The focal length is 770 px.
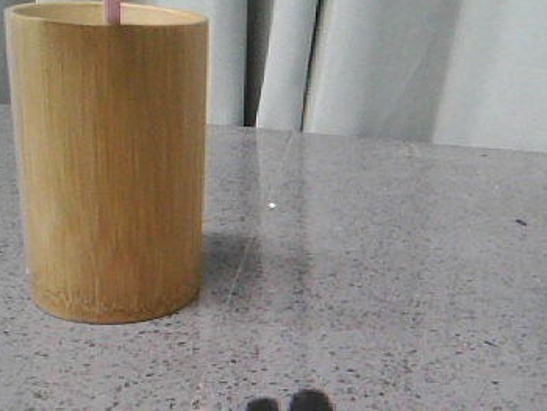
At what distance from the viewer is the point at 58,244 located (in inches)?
12.97

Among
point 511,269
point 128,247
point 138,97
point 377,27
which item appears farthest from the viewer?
point 377,27

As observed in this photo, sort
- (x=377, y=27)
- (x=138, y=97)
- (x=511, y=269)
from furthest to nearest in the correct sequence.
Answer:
(x=377, y=27)
(x=511, y=269)
(x=138, y=97)

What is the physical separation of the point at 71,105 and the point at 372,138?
41.5cm

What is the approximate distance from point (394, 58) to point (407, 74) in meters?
0.021

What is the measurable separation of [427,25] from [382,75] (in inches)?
2.33

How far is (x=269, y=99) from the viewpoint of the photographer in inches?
27.05

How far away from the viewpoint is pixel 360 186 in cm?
55.1

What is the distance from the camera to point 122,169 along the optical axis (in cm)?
31.4

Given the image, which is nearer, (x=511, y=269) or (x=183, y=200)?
(x=183, y=200)

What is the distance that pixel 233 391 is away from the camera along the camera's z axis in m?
0.295

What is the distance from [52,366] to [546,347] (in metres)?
0.214

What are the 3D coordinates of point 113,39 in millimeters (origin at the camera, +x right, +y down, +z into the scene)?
(-60, -62, 296)

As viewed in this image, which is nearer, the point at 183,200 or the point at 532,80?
the point at 183,200

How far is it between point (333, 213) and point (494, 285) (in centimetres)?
12.6

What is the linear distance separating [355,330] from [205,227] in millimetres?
143

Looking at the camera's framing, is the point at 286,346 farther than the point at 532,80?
No

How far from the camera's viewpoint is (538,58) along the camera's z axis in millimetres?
664

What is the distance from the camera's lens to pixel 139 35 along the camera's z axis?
0.299m

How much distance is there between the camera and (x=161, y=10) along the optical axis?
36.2cm

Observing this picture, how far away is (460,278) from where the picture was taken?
409 millimetres

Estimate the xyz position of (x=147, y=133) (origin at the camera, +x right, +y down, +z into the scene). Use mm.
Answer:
(-51, -29, 313)

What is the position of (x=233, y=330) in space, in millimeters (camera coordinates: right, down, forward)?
(-18, 56, 340)
